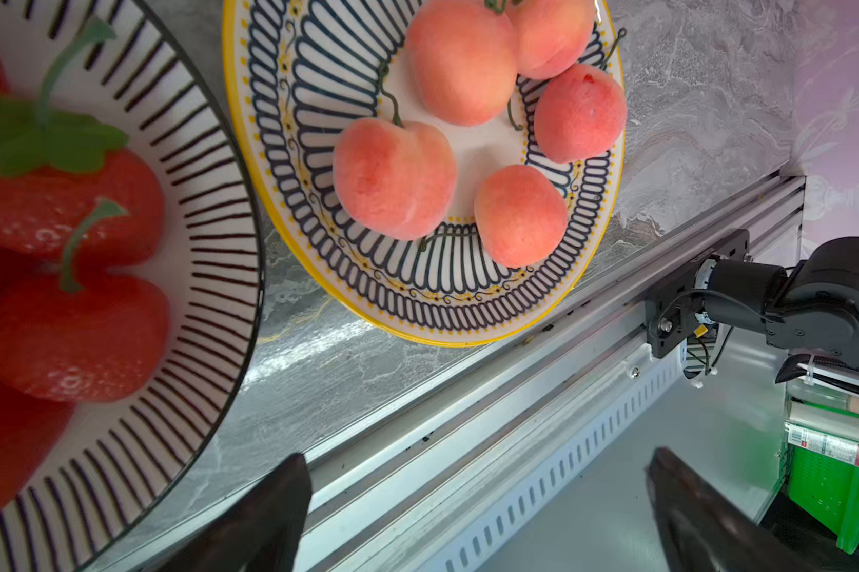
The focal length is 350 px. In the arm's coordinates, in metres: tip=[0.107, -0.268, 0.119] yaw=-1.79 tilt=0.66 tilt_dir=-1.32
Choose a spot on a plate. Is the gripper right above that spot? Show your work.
Plate: at (315, 27)
Spot straight below the gripper: (363, 338)
Offset right in the image ≈ -0.014 m
Offset up in the image ≈ 0.132 m
Image right, in the arm's axes = (cos(yaw), sin(yaw)) = (cos(-1.79), sin(-1.79)) = (-0.217, -0.976)
Image up, in the arm's axes = (-sin(yaw), cos(yaw)) = (0.976, -0.217)
Move = offset right * image right + offset up * image up = -0.014 * (-0.217, -0.976) + 0.132 * (0.976, -0.217) = (0.132, -0.015) m
Goal = tip + move = (0.107, -0.268) + (0.132, -0.015) = (0.239, -0.283) m
Length of the move = sqrt(0.132^2 + (-0.015)^2) = 0.133 m
Lined up (within 0.02 m)? 0.133 >= 0.02, so no
